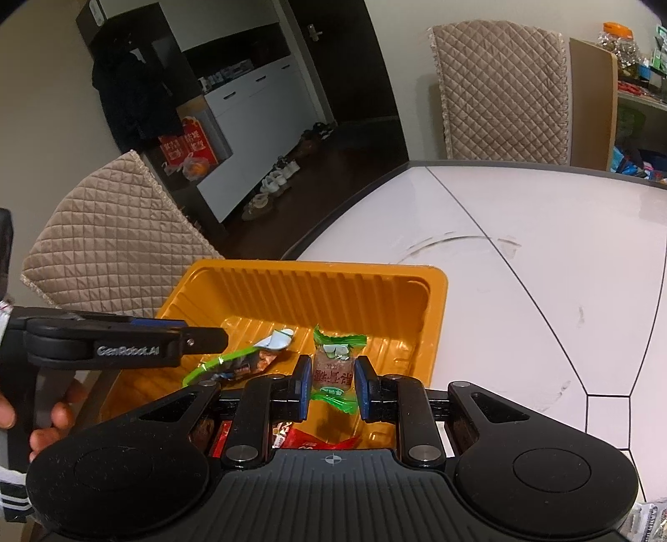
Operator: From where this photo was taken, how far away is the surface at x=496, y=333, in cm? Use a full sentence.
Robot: Along the camera's viewing axis, the surface at x=496, y=333 is 24cm out.
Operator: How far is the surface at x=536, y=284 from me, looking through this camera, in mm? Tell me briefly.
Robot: Measured from the camera, the surface at x=536, y=284 is 252mm away.
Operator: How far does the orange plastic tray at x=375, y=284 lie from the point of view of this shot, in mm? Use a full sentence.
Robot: The orange plastic tray at x=375, y=284 has a depth from the camera of 237mm.
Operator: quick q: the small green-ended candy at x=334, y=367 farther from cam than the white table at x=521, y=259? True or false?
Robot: false
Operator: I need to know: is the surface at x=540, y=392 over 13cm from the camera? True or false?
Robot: true
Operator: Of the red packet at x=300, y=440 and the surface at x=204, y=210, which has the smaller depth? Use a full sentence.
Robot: Looking at the red packet at x=300, y=440 and the surface at x=204, y=210, the camera sits closer to the red packet at x=300, y=440.
